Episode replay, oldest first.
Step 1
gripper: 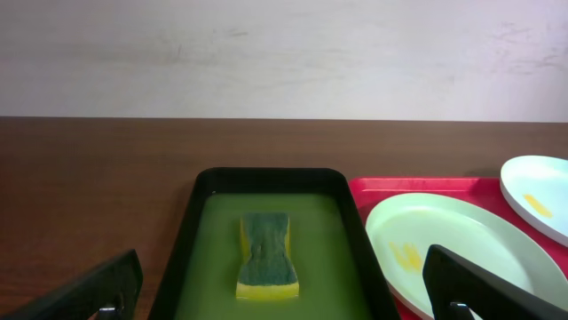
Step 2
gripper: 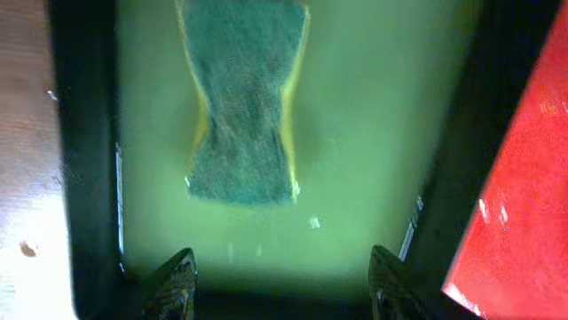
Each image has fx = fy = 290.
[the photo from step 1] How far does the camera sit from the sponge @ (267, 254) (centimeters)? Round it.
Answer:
27cm
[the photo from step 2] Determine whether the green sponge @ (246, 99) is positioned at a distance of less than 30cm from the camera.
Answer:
yes
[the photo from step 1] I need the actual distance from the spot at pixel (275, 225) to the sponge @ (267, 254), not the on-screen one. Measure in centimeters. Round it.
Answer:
4cm
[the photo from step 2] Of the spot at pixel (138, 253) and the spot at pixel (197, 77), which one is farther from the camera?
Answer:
the spot at pixel (138, 253)
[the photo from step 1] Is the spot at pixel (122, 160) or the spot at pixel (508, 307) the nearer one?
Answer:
the spot at pixel (508, 307)
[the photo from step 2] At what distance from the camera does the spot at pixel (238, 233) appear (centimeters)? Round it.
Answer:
18cm
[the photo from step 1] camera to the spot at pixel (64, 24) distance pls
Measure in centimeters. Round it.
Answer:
50cm
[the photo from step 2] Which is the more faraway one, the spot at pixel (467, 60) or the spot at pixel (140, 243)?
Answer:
the spot at pixel (140, 243)
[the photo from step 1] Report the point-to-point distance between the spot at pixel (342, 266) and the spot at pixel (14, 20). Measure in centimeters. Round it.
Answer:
66cm
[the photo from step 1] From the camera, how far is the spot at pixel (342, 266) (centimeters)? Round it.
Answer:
29cm
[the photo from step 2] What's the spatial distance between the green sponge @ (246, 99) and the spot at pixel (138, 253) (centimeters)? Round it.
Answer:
12cm
